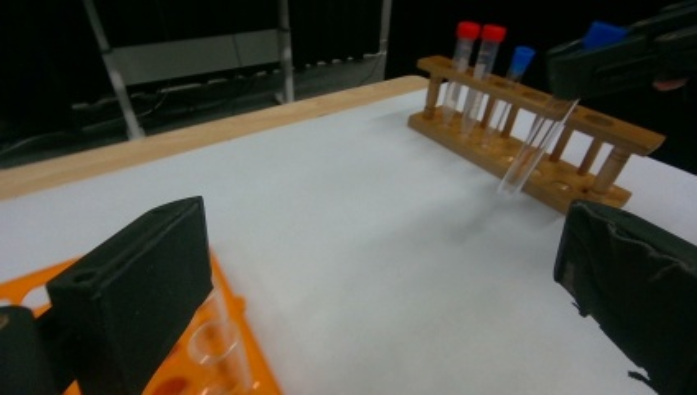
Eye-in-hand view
Seen from the camera, which is farther off, the spot at pixel (33, 61) or the wooden rack at (617, 130)? the spot at pixel (33, 61)
I want to know how far the spot at pixel (158, 269) is from the camera. Measure in centimetres. 6.8 centimetres
Tell me the distance between the spot at pixel (33, 61) and the spot at pixel (349, 280). Measure in centimetres. 156.0 centimetres
What is the depth value of the spot at pixel (352, 255) (centimetres)? 28.4 centimetres
How far into the scene is the spot at pixel (221, 74), counting from the camera (centimetres)? 208.4 centimetres
Find the distance between the spot at pixel (536, 208) and the camera. Measure in centimetres. 34.1 centimetres
Camera-to-spot at pixel (349, 280) range (centimetres)? 26.4 centimetres
